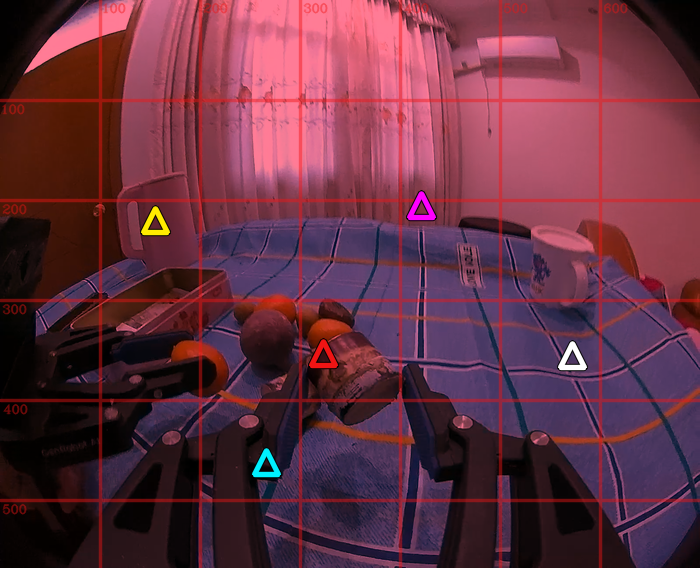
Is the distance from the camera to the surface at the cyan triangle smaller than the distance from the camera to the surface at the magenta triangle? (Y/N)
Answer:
Y
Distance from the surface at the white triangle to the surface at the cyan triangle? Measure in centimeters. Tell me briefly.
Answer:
29 cm
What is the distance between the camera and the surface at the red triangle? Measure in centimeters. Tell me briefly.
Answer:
Depth: 11 cm.
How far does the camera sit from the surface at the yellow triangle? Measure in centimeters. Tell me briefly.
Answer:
44 cm, roughly.
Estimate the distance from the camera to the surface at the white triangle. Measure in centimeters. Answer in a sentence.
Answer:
The depth is 21 cm.
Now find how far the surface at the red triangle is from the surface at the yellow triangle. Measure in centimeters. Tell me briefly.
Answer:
Somewhere around 56 cm.
